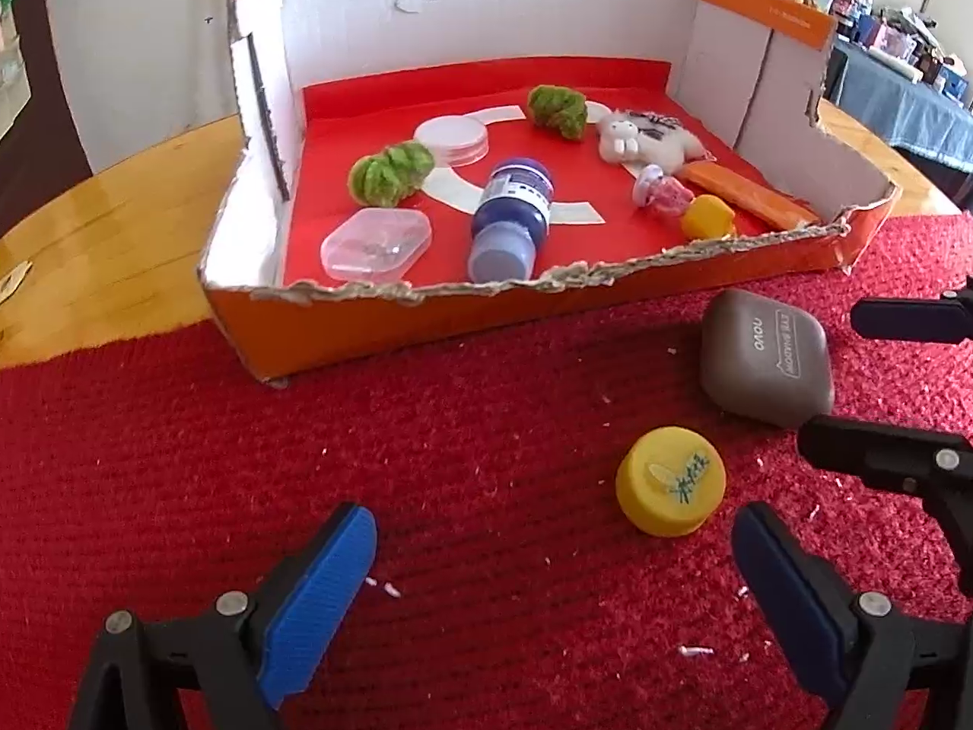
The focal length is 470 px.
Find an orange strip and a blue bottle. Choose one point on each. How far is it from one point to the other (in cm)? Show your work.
Orange strip: pixel (756, 4), depth: about 19.2 cm
Blue bottle: pixel (511, 221), depth: about 14.7 cm
Offset across the image: about 21.8 cm
Depth offset = 19.2 - 14.7 = 4.5 cm
Distance = sqrt(offset across the image^2 + depth offset^2) = sqrt(21.8^2 + 4.5^2) = 22.3 cm
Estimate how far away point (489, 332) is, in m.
0.155
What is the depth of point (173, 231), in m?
0.183
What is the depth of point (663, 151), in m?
0.219
